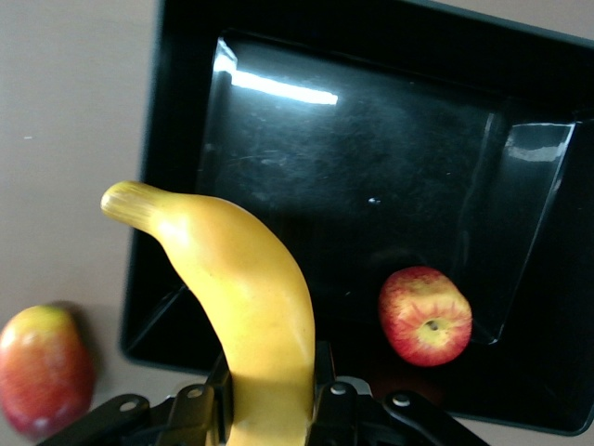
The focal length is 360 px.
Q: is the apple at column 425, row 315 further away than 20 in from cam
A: nope
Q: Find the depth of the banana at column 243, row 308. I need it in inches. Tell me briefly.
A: About 4.9 in from the camera.
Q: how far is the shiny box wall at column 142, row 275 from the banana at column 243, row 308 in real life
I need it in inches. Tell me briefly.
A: Close to 5.7 in.
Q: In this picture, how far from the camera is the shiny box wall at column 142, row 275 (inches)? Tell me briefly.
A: Somewhere near 9.4 in.
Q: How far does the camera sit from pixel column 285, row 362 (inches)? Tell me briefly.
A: Roughly 5.0 in from the viewpoint.
